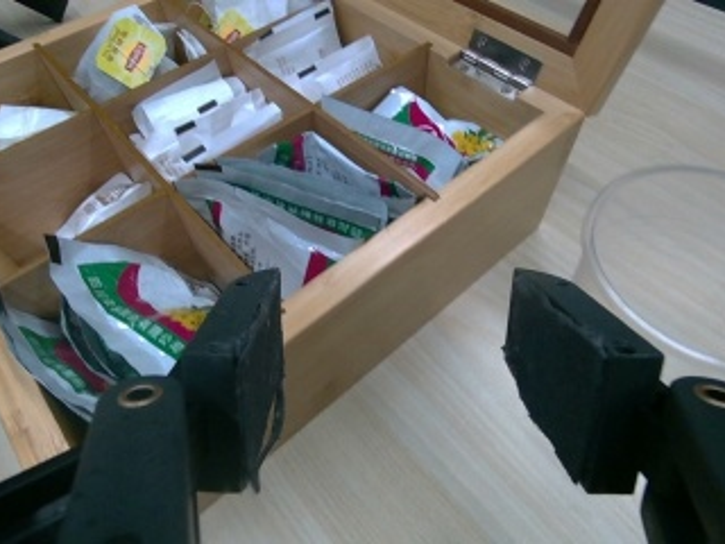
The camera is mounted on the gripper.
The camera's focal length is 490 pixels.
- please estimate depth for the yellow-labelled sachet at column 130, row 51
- approx. 23.0 centimetres
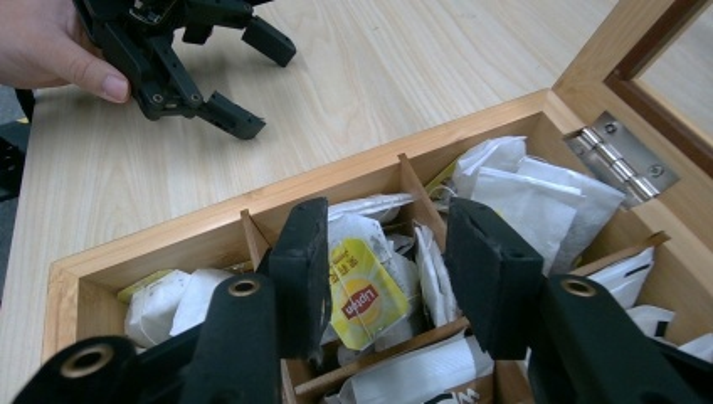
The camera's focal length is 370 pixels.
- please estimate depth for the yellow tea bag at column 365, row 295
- approx. 12.3 centimetres
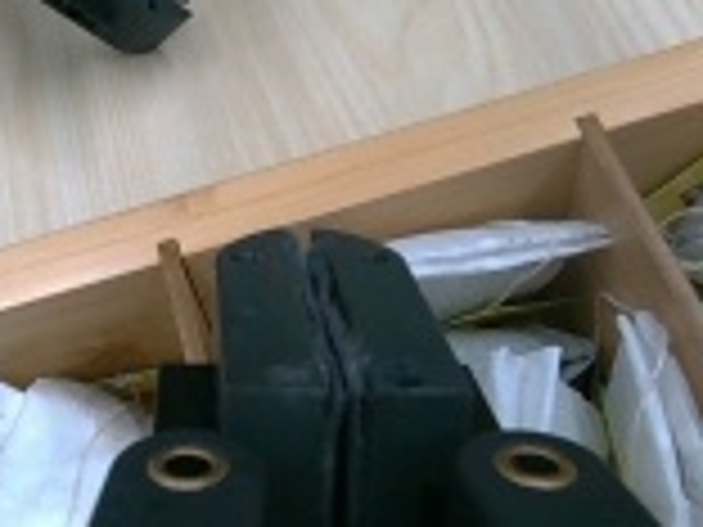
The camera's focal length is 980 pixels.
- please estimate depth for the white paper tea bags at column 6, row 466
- approx. 15.4 centimetres
